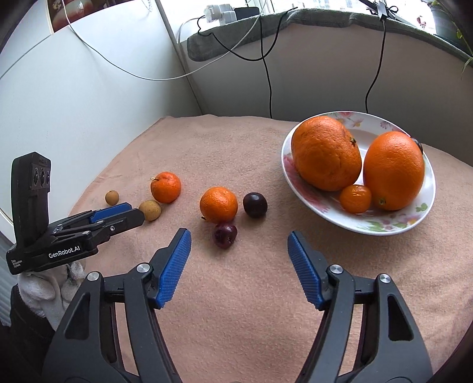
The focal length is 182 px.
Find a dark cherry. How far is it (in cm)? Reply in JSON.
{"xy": [224, 234], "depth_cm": 15.5}
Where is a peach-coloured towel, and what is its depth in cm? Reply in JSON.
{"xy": [236, 295], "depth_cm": 12.9}
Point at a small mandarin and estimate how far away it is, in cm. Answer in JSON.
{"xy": [218, 203], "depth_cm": 16.3}
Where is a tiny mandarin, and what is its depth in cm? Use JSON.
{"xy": [354, 198], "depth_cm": 12.4}
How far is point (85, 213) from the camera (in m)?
0.17
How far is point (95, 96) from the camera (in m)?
0.28
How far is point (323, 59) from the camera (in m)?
0.27
